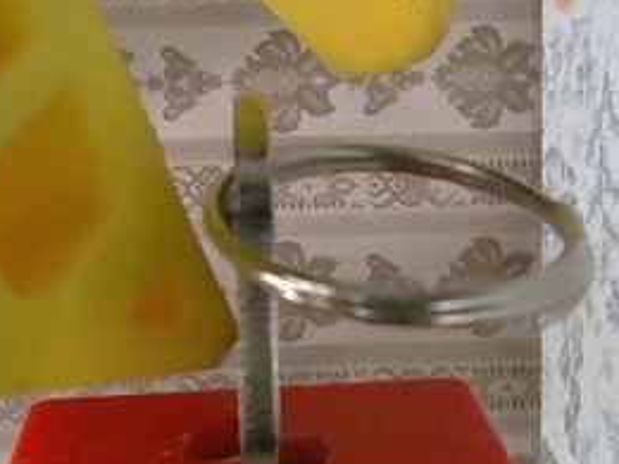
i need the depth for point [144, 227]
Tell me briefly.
Depth: 2.4 inches.
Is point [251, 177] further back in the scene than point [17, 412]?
no
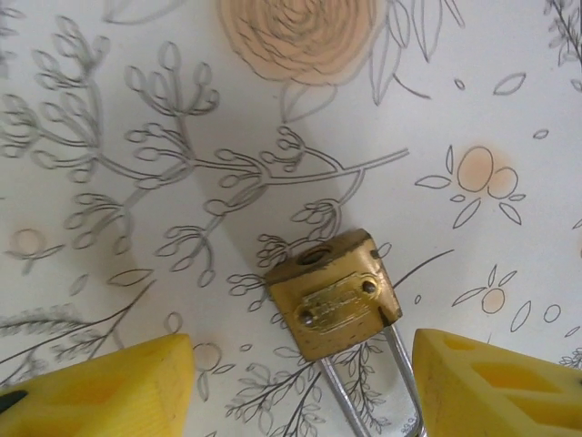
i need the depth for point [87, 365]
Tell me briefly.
Depth: 2.9 inches.
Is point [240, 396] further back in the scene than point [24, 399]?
yes
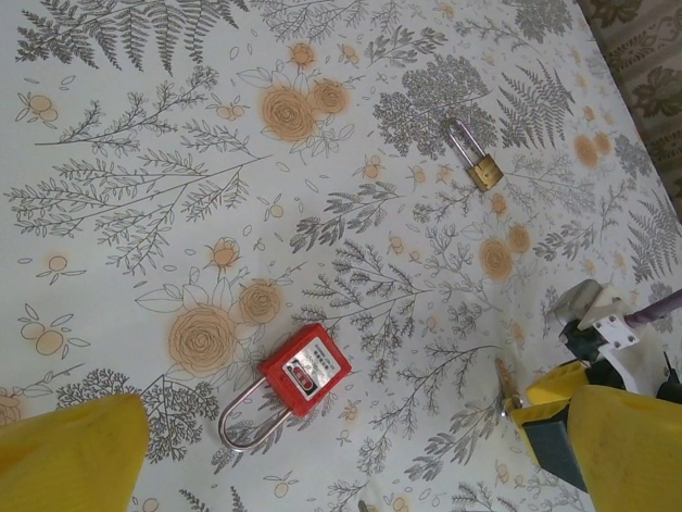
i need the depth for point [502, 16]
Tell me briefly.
Depth: 18.4 inches.
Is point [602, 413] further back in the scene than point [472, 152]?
no
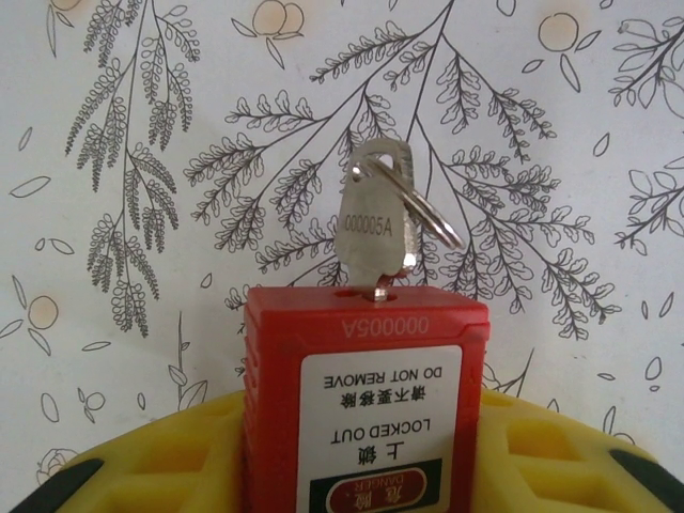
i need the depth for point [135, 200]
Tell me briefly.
Depth: 4.3 inches.
